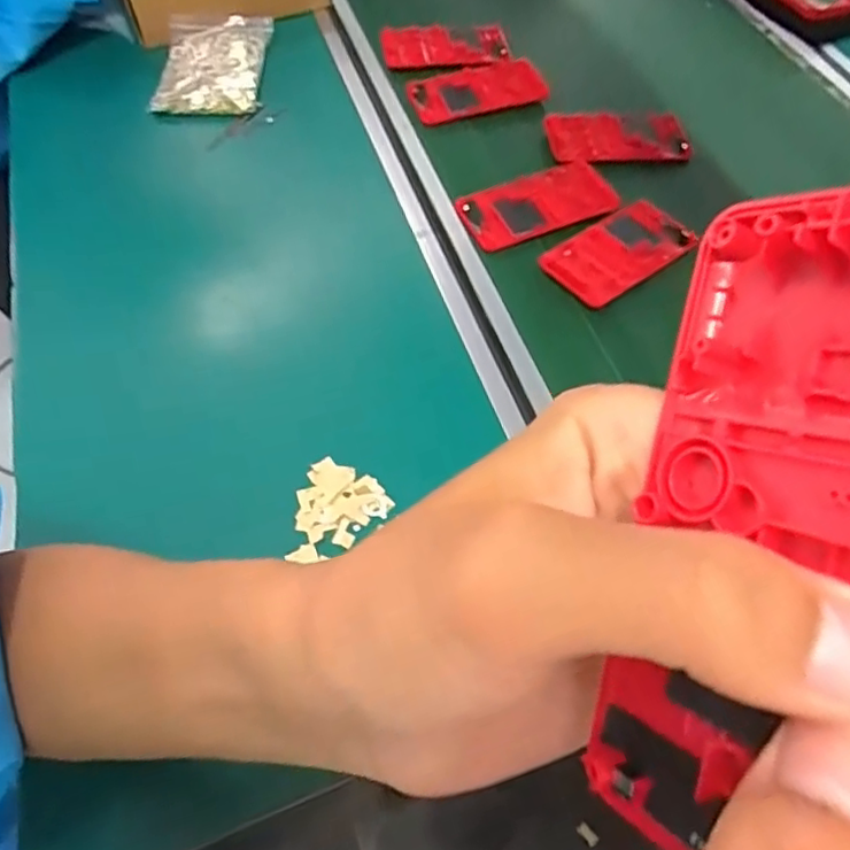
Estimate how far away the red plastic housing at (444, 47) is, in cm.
69.2
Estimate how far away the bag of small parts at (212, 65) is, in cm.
66.5
